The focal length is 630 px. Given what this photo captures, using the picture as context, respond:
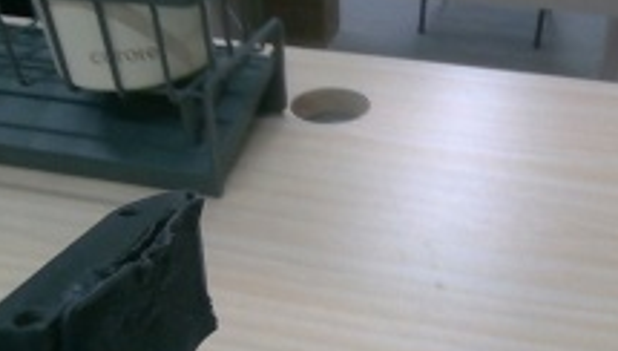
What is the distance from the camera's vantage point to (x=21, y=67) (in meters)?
0.388

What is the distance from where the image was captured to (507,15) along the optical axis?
7.673 feet

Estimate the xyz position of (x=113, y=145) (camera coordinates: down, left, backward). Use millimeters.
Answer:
(-15, 98, -338)

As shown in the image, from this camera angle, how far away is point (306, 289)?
262 millimetres

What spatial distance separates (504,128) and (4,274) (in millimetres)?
268

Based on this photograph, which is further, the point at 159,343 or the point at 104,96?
the point at 104,96

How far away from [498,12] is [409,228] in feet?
7.563

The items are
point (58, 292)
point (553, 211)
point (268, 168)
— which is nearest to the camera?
point (58, 292)

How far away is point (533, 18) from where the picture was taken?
90.87 inches

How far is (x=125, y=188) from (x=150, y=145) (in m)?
0.025

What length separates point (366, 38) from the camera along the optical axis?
219.9 cm

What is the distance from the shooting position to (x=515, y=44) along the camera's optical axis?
210.4 centimetres

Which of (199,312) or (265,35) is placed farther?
(265,35)

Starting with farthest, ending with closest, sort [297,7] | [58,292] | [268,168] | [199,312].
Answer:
[297,7], [268,168], [199,312], [58,292]

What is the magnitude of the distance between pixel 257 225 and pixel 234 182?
40 mm

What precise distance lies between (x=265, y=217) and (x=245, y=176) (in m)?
0.039

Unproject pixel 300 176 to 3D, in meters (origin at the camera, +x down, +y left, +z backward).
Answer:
(0.001, 0.003, -0.334)

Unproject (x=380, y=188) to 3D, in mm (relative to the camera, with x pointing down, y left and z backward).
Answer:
(7, -38, -320)

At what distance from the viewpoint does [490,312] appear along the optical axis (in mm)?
243

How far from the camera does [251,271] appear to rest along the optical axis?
0.273 m

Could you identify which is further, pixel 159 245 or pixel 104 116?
pixel 104 116

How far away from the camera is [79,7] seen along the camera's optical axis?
11.60 inches

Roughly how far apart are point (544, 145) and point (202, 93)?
192 mm
